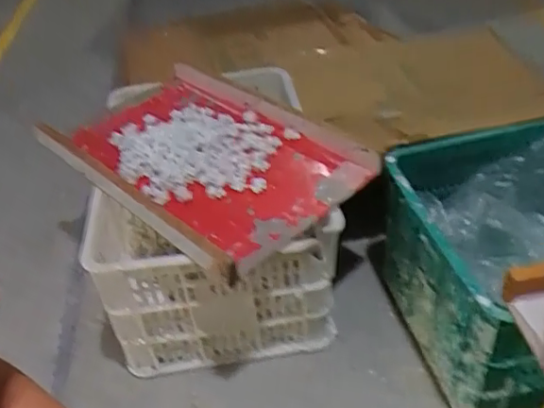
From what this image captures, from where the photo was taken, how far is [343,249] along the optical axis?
4.176 feet

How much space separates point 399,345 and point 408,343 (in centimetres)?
1.7

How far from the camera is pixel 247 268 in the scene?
89.2 centimetres

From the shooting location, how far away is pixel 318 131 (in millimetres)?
1042

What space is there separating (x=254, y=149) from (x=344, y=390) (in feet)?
1.523

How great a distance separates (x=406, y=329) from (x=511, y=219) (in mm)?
290

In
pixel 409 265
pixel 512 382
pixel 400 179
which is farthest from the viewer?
pixel 409 265

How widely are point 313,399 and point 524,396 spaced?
346mm

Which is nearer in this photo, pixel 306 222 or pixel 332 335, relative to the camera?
pixel 306 222

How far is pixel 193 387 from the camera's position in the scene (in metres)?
1.056

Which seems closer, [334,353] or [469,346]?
[469,346]

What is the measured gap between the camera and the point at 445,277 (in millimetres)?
912

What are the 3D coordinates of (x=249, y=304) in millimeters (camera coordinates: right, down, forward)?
(-38, 171, 964)

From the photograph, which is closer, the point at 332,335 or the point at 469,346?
the point at 469,346

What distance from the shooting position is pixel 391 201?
1.101 metres

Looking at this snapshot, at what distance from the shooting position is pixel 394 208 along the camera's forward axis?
1101 mm

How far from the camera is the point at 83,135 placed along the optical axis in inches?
46.45

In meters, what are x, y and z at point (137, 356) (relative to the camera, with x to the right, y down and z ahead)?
(-0.250, 0.284, 1.055)

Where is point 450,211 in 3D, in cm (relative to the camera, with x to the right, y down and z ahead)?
(34.6, 1.4, 109.6)

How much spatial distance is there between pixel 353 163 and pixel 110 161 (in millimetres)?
457

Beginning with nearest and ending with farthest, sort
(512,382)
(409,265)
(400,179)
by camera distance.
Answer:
(512,382) → (400,179) → (409,265)

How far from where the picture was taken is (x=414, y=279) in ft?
3.409

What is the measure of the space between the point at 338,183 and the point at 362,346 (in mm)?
356
